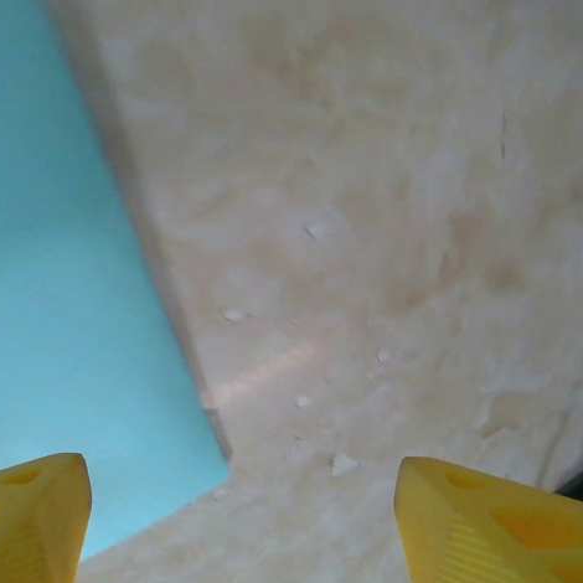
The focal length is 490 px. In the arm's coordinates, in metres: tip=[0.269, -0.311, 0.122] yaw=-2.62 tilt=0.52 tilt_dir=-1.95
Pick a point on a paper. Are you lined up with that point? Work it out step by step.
Paper: pixel (11, 331)
Where the gripper would land: (130, 352)
Error right in the image ≈ -0.042 m
Error up in the image ≈ 0.011 m
Image right, in the arm's axes = (cos(yaw), sin(yaw)) = (cos(-2.62), sin(-2.62)) = (-0.867, -0.498)
Image up, in the arm's axes = (-sin(yaw), cos(yaw)) = (0.498, -0.867)
Move = error right * image right + error up * image up = -0.042 * (-0.867, -0.498) + 0.011 * (0.498, -0.867) = (0.042, 0.011) m
Target = tip + move = (0.269, -0.311) + (0.042, 0.011) = (0.311, -0.300) m
Distance to move = sqrt(0.042^2 + 0.011^2) = 0.043 m
Lined up (within 0.02 m)? 0.043 >= 0.02, so no
